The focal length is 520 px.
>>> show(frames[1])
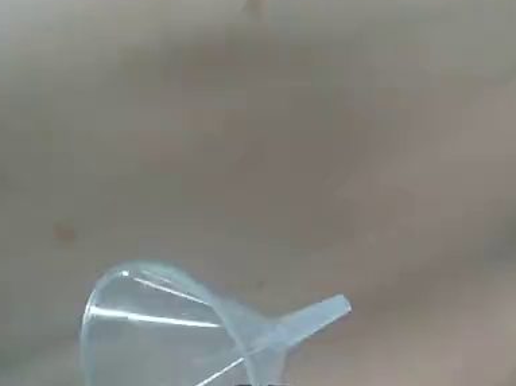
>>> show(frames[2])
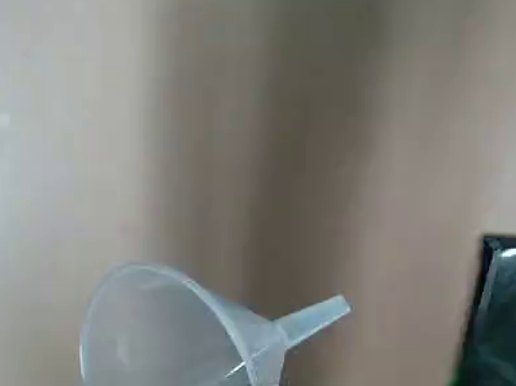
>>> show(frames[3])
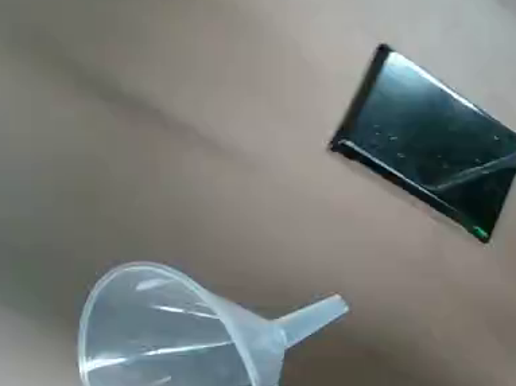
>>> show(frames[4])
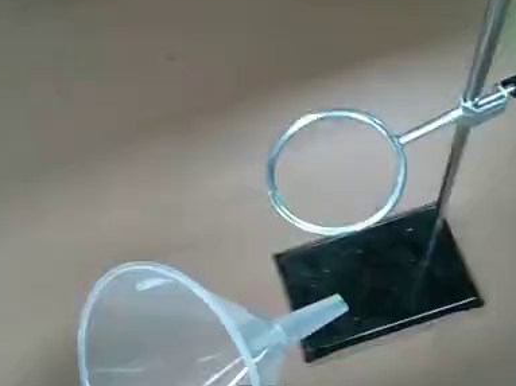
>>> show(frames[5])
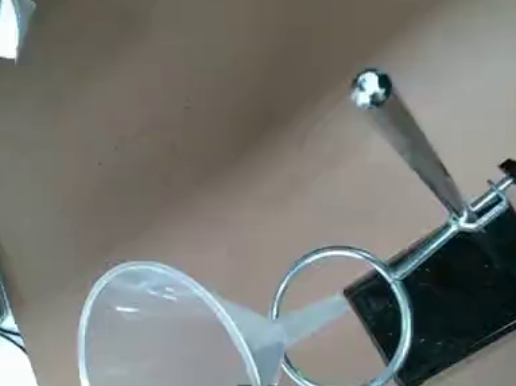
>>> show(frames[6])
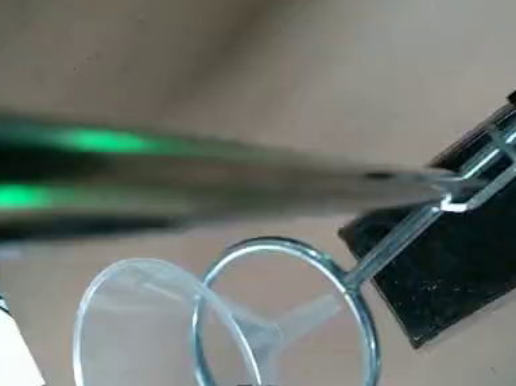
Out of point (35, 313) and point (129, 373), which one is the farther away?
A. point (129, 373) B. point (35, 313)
B
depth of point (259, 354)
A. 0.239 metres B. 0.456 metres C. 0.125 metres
C
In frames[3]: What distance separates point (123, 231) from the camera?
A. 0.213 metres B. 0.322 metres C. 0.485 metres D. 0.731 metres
C
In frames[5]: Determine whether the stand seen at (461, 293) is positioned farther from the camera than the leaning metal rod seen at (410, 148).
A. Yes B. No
A
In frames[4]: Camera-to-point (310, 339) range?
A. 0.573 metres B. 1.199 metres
A
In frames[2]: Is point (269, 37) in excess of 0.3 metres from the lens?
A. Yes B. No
A
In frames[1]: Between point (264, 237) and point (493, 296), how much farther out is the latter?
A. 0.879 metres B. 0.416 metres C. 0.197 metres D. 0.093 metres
D
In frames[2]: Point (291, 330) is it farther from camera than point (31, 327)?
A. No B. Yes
A
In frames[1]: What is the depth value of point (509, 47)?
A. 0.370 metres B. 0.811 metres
A
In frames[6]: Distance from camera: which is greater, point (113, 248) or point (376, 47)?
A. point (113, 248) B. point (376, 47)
A
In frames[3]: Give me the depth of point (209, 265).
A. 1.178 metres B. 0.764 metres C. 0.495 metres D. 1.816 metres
C
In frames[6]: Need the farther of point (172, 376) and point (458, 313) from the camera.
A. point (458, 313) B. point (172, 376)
A
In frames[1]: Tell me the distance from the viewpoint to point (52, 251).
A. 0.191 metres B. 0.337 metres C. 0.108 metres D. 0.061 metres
B
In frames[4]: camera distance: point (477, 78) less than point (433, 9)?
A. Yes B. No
A
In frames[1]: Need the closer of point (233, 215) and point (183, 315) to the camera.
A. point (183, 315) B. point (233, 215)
A
